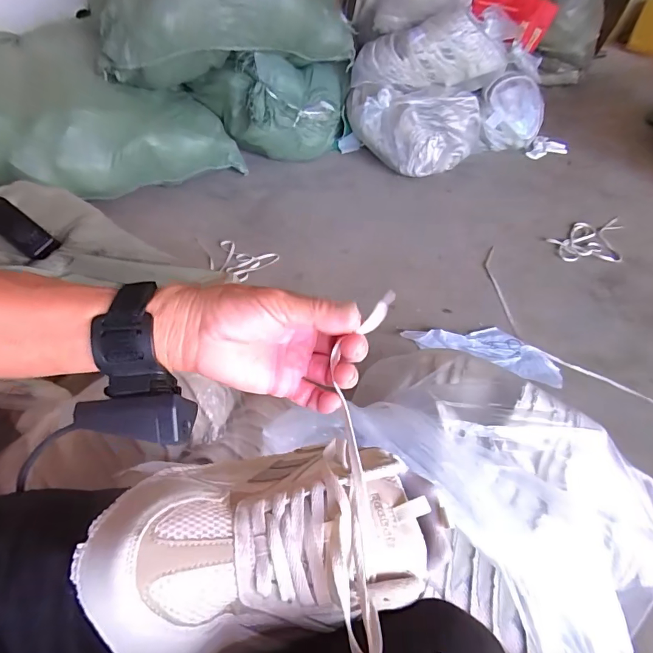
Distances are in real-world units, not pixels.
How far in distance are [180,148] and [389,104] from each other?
2.211 feet

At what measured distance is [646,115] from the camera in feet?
5.301

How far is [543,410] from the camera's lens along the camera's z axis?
51.9 centimetres

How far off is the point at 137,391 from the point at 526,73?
1624mm

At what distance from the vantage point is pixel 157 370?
0.271m

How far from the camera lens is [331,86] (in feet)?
4.482

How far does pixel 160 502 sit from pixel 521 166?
5.038 ft

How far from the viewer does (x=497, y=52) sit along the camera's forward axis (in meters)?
1.273

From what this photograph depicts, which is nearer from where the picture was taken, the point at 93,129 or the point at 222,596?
the point at 222,596

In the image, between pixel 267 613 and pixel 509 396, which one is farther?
pixel 509 396

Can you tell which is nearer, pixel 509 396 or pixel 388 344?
pixel 509 396

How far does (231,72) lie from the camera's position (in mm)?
1317

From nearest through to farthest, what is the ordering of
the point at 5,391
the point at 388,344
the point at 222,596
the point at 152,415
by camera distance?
the point at 222,596 < the point at 152,415 < the point at 5,391 < the point at 388,344

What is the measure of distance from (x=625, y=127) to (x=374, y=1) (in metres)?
1.093

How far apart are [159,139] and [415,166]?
773 mm

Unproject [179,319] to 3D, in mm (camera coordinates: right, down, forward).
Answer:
(-93, -5, 264)

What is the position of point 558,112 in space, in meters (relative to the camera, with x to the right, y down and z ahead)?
(1.022, -0.944, 1.788)

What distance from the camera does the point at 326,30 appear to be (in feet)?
4.259

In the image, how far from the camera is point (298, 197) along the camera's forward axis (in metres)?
1.418

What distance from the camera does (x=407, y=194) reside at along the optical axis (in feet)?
4.350

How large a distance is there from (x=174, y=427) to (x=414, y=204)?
116.7 centimetres

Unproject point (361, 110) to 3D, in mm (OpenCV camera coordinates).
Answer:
(118, -724, 1375)

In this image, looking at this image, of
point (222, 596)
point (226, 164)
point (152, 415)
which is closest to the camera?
point (222, 596)
